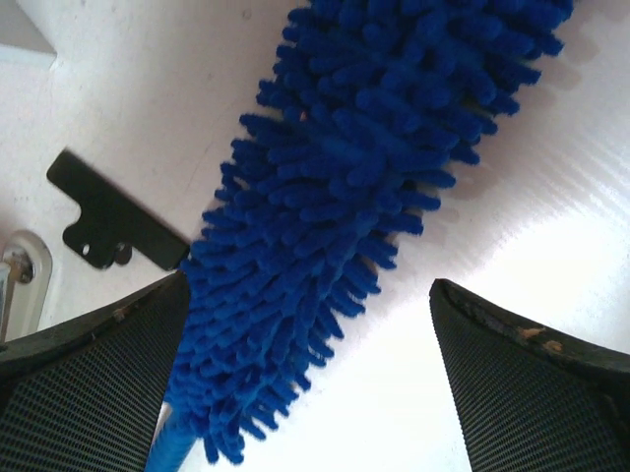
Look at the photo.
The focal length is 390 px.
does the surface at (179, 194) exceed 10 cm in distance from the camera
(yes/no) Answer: Yes
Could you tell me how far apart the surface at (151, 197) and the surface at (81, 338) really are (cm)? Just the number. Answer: 15.6
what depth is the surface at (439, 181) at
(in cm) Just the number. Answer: 16.0
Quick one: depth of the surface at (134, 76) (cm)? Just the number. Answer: 21.0
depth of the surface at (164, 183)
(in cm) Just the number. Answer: 22.1
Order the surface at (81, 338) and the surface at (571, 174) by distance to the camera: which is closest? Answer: surface at (81, 338)
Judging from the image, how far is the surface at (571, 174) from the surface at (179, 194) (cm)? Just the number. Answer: 19.2
